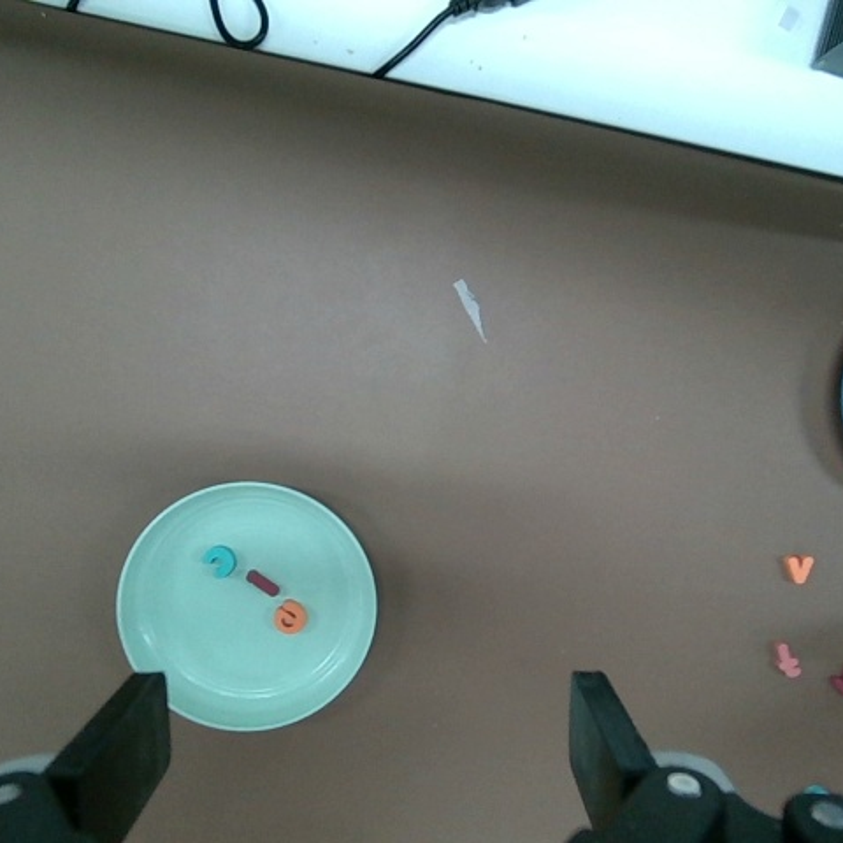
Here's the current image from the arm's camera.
width across the green plate:
197 mm
estimated depth of the green plate:
541 mm
